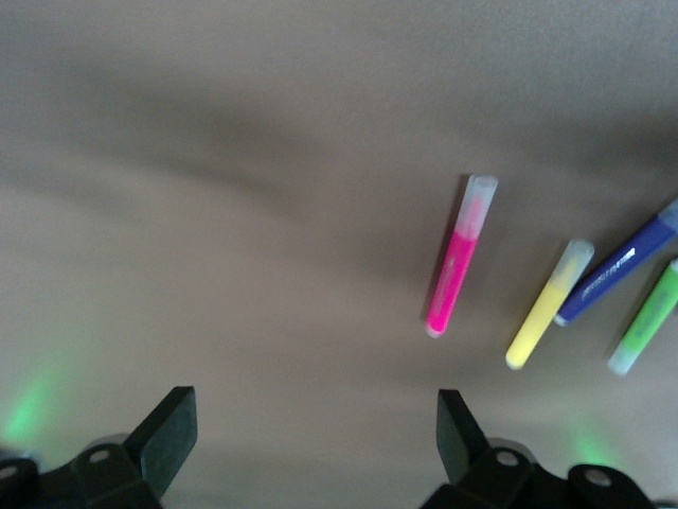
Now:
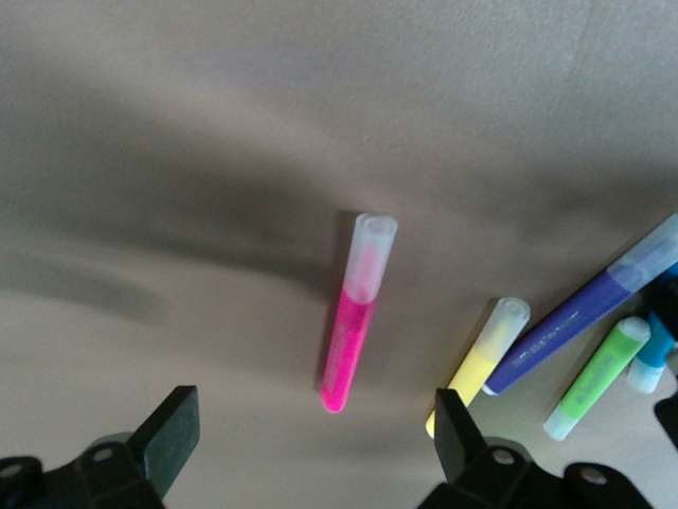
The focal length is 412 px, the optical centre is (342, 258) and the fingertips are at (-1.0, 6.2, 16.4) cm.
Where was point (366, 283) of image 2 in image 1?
[472, 224]
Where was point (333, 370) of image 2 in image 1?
[440, 297]
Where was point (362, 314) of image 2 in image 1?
[468, 249]
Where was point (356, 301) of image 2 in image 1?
[464, 238]
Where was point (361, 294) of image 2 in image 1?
[468, 232]
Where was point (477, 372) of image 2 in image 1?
[551, 302]
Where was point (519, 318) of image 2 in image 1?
[586, 254]
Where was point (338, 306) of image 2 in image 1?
[450, 243]
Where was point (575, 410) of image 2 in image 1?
[636, 343]
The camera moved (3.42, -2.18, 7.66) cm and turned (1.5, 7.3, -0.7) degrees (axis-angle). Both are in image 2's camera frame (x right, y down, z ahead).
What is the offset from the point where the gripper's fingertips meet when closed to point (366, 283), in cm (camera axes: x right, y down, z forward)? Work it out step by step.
In image 1: (472, 224)
Lens distortion: small
With the camera's turn undone = (472, 224) rotated by (-1.5, -7.3, 0.7) degrees = (416, 237)
Disparity in x = 416 − 366 = 50 px
Pixels from centre = 416 − 342 = 74 px
Depth = (focal length × move right − pixels from centre × move ahead) / disparity = (412 × 3.42 − 74 × 7.66) / 50 = (1409.04 − 566.84) / 50 = 842.2 / 50 = 16.8 cm
Right of the camera = (x − centre x) × depth / focal length = (366 − 342) × 16.8 / 412 = 1.0 cm
Down from the camera = (y − centre y) × depth / focal length = (283 − 258) × 16.8 / 412 = 1.0 cm
From the fingertips = (right, down, depth) − fingertips = (1.0, 1.0, 16.8) − (-1.0, 6.2, 16.4) = (2.0, -5.2, 0.4) cm
Would closing now pinch that exact spot? no
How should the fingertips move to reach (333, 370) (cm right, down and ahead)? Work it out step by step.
In image 1: (440, 297)
Lens distortion: small
With the camera's turn undone = (440, 297) rotated by (-1.5, -7.3, 0.7) degrees = (386, 308)
Disparity in y = 308 − 370 = -62 px
Pixels from centre = 308 − 258 = 50 px
Depth = (focal length × move down − pixels from centre × move ahead) / disparity = (412 × (-2.18) − 50 × 7.66) / (-62) = (-898.16 − 383) / (-62) = -1281.16 / (-62) = 20.7 cm
Right of the camera = (x − centre x) × depth / focal length = (333 − 342) × 20.7 / 412 = -0.5 cm
Down from the camera = (y − centre y) × depth / focal length = (370 − 258) × 20.7 / 412 = 5.6 cm
From the fingertips = (right, down, depth) − fingertips = (-0.5, 5.6, 20.7) − (-1.0, 6.2, 16.4) = (0.5, -0.6, 4.3) cm
Would closing now pinch that exact spot? no
